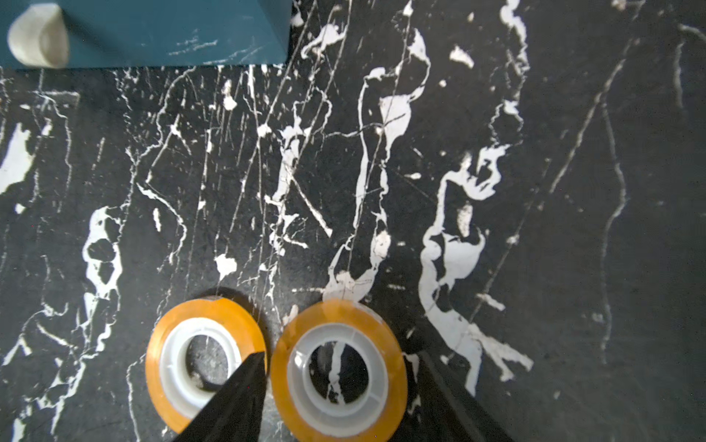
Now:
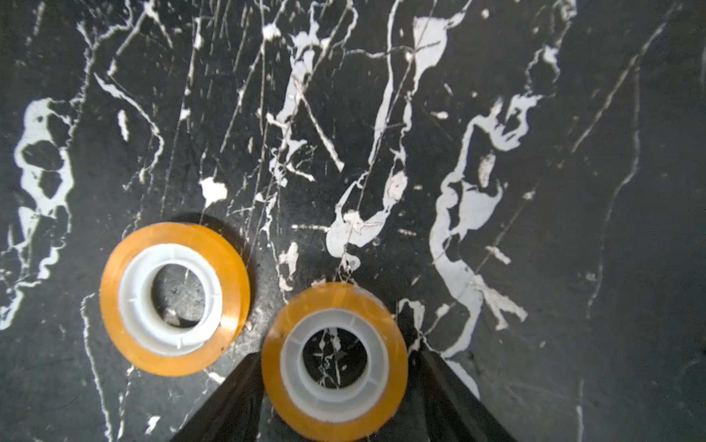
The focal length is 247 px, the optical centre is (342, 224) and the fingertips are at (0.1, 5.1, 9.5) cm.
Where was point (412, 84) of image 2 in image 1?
[384, 153]
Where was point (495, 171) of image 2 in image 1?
[474, 220]
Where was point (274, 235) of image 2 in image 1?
[277, 299]
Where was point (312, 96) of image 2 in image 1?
[300, 176]
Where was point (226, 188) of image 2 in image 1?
[235, 262]
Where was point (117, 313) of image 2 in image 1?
[158, 379]
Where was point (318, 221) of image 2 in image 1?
[314, 283]
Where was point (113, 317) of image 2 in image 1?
[155, 383]
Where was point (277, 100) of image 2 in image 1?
[272, 184]
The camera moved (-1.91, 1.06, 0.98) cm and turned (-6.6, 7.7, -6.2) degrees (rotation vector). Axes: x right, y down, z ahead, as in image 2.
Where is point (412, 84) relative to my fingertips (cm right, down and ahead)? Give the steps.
In image 1: (384, 153)
Lens distortion: small
Without the rotation = (384, 153) rotated by (6.6, -7.7, 6.2) degrees = (361, 126)
Parallax in x = 361 - 412 = -51 px
Pixels from centre = 361 - 342 = 19 px
Depth = (focal length * move right - pixels from centre * move ahead) / parallax = (247 * (-1.91) - 19 * 0.98) / (-51) = (-471.77 - 18.62) / (-51) = -490.39 / (-51) = 9.6 cm
Right of the camera: about 2.7 cm
Down from the camera: about -5.1 cm
From the fingertips = (right, down, depth) - fingertips = (2.7, -5.1, 9.6) - (0.1, 5.1, 9.5) = (2.6, -10.2, 0.1) cm
Between the fingers? no
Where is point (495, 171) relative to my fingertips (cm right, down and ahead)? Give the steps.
In image 1: (474, 220)
Lens distortion: small
Without the rotation = (474, 220) rotated by (6.6, -7.7, 6.2) degrees = (436, 204)
Parallax in x = 436 - 495 = -59 px
Pixels from centre = 436 - 342 = 94 px
Depth = (focal length * move right - pixels from centre * move ahead) / parallax = (247 * (-1.91) - 94 * 0.98) / (-59) = (-471.77 - 92.12) / (-59) = -563.89 / (-59) = 9.6 cm
Right of the camera: about 5.9 cm
Down from the camera: about -1.9 cm
From the fingertips = (right, down, depth) - fingertips = (5.9, -1.9, 9.6) - (0.1, 5.1, 9.5) = (5.8, -7.0, 0.1) cm
Between the fingers? no
